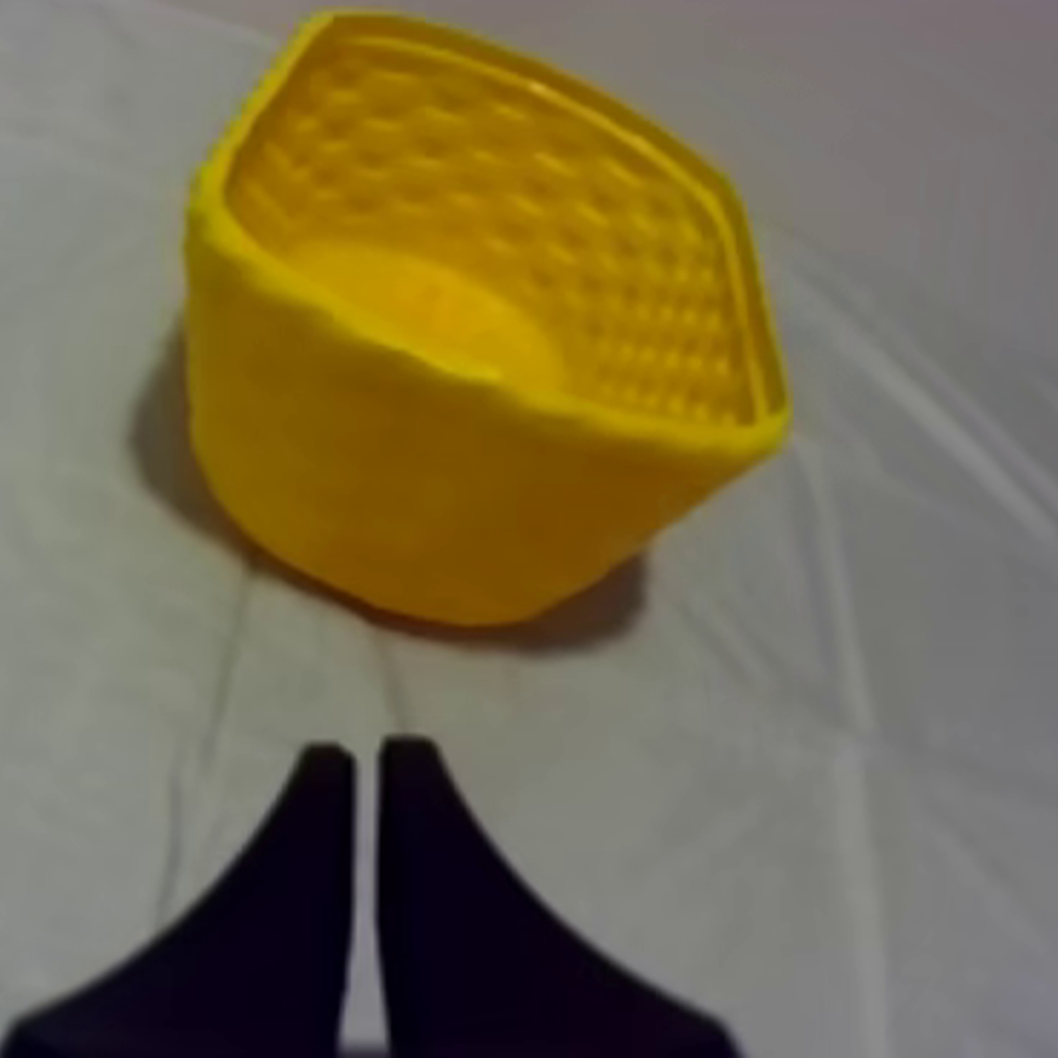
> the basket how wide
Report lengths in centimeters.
15.9
